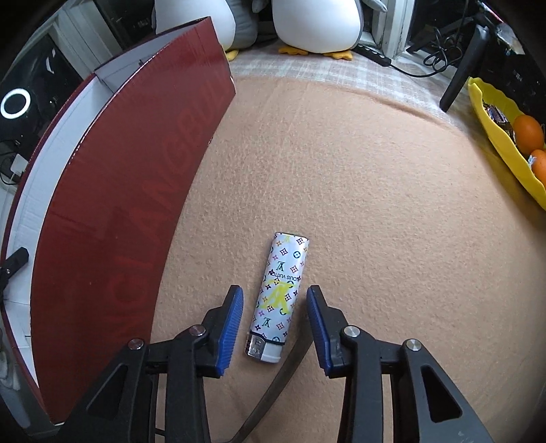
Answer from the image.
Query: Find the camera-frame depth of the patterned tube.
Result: 0.123 m
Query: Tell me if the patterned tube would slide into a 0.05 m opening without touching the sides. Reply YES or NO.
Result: YES
